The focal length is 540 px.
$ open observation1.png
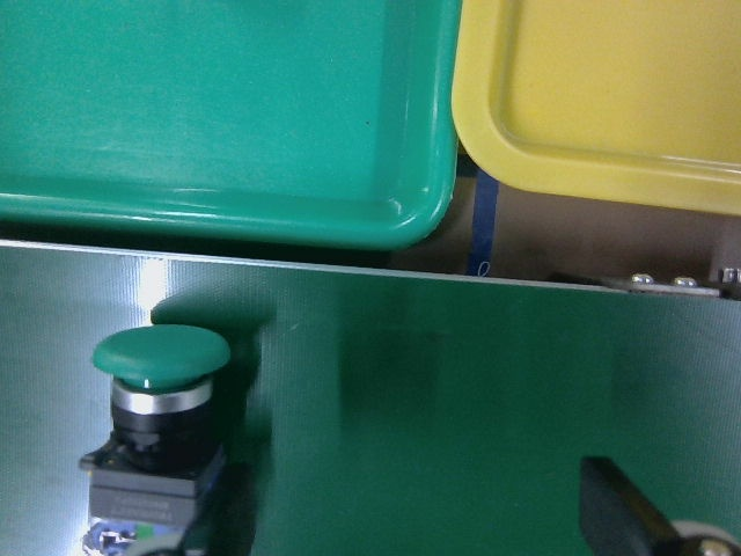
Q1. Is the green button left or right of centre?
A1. left

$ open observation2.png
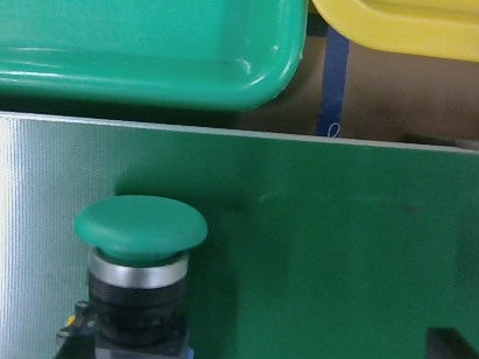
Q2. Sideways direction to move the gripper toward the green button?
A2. left

